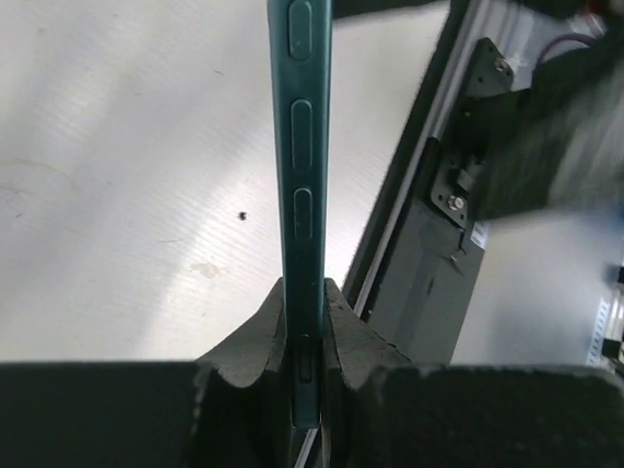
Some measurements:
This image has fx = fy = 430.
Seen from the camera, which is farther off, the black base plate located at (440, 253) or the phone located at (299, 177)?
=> The black base plate
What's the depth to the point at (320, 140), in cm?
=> 7.1 cm
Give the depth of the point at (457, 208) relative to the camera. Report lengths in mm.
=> 427 mm
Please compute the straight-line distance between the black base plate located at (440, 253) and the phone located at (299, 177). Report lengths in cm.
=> 37.2 cm
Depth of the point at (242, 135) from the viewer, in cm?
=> 29.6 cm
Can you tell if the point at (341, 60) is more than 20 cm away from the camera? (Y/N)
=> Y
